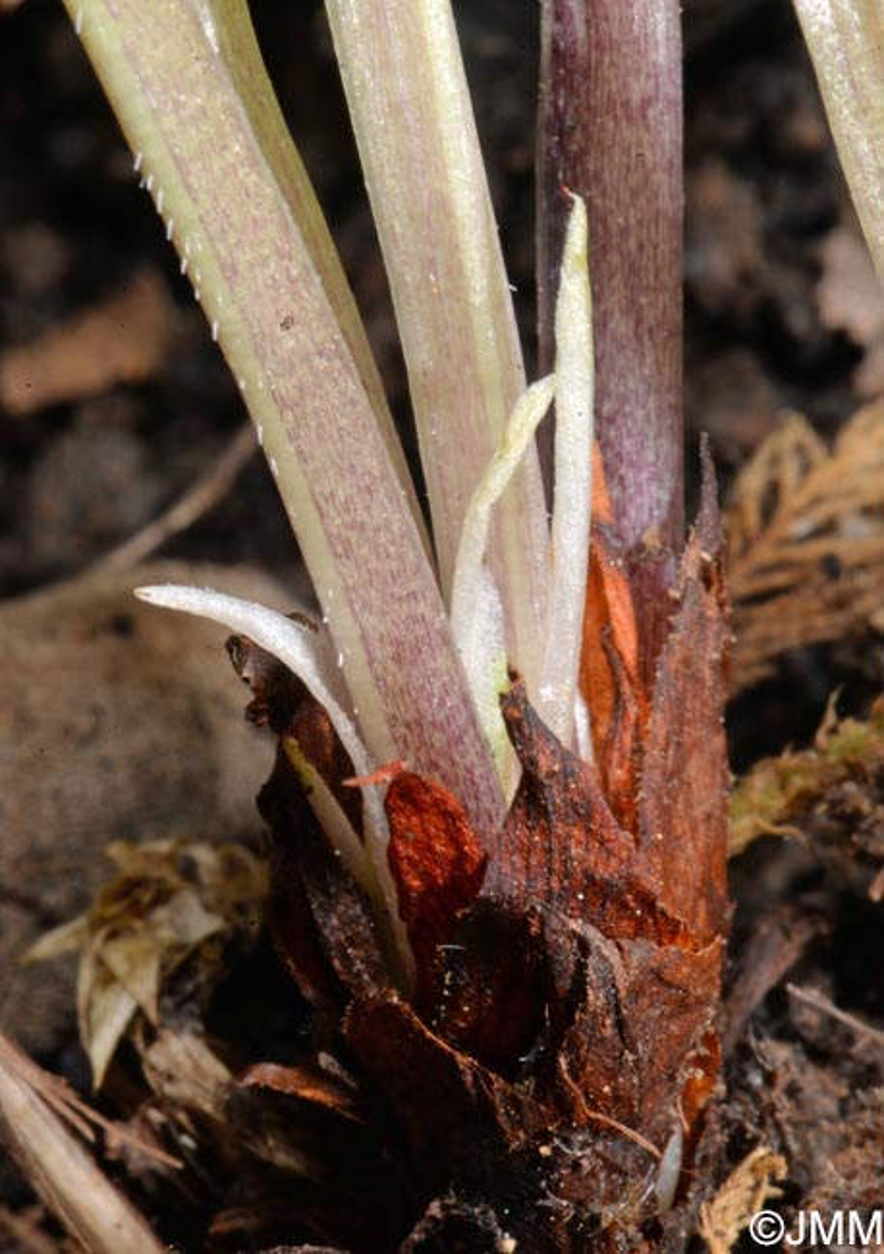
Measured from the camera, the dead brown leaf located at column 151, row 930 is 68 mm away.
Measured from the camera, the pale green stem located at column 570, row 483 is 53 mm away.
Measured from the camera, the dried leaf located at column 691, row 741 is 55 mm away.
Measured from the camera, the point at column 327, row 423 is 50 mm away.
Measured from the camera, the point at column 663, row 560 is 58 mm away.
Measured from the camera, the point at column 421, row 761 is 52 mm away.
